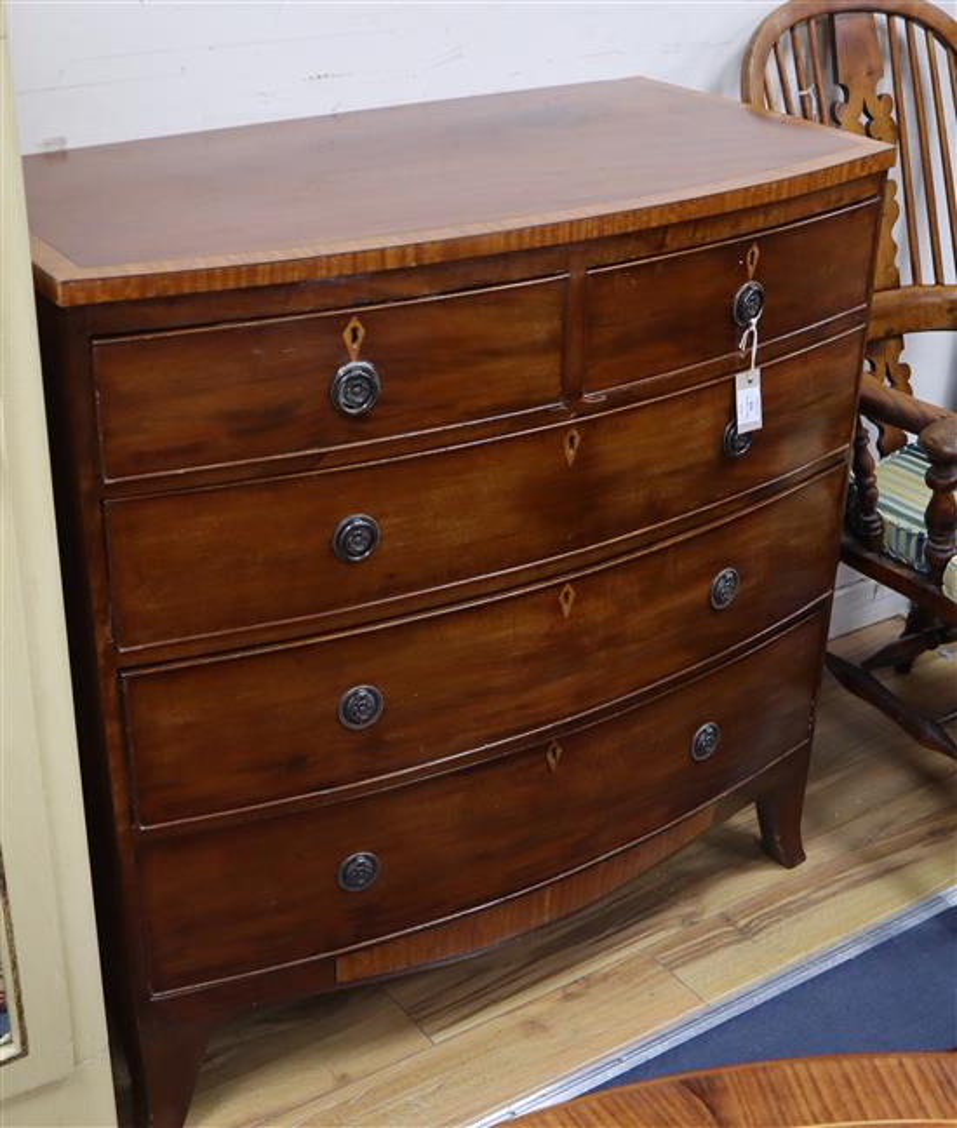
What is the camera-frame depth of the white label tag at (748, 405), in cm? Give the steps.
Opposite edges: (748, 369), (749, 434)
Physical size across the view ≈ 8.2 cm
Size in the image = √((749 - 748)² + (434 - 369)²) = 65 px
Focal length ≈ 1650 px
Distance = focal length × physical size / size in the image = 1650 × 8.2 / 65 = 208.2 cm
